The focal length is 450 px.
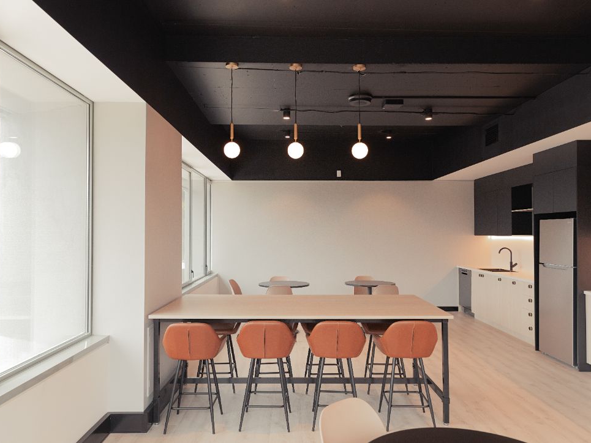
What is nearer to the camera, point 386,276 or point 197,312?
point 197,312

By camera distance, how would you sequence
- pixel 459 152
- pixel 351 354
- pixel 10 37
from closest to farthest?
1. pixel 10 37
2. pixel 351 354
3. pixel 459 152

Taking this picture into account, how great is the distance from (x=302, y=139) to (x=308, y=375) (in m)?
4.88

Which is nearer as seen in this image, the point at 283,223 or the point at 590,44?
the point at 590,44

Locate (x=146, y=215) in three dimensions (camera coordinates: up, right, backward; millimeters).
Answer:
(52, -1206, -3657)

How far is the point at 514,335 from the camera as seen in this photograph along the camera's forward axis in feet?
21.9

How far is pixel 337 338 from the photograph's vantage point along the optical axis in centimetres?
354

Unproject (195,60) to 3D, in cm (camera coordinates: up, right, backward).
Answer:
(138, -86, -387)

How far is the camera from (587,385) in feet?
14.9

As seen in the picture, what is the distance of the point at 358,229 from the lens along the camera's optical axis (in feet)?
28.4

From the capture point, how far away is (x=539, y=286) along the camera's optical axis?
5783 millimetres

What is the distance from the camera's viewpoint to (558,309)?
17.5 feet

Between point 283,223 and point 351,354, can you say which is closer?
point 351,354

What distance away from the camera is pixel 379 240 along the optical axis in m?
8.63

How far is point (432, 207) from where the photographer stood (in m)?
8.66

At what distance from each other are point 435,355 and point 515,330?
164 cm

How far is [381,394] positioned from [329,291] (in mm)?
4749

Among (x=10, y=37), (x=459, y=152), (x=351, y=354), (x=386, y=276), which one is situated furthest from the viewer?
(x=386, y=276)

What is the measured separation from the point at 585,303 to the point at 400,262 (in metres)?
3.82

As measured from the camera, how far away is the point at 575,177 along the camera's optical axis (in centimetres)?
506

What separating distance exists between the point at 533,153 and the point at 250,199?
4867mm

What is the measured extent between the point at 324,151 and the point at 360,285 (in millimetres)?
3132

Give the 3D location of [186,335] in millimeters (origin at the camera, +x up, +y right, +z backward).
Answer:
(-878, -838, -3467)
